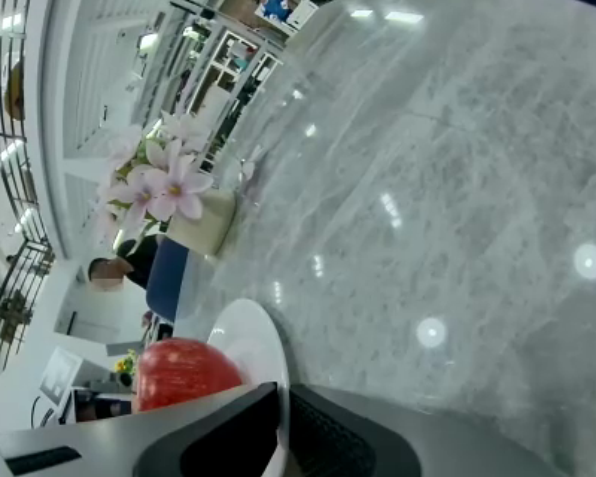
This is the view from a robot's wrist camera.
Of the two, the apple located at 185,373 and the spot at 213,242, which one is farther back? The spot at 213,242.
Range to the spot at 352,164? 12.9 cm.
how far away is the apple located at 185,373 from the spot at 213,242 21.0 cm.
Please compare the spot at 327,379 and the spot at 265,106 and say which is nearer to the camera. The spot at 327,379.
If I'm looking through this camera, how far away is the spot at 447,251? 7.0 cm.
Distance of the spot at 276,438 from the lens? 8.2 cm.
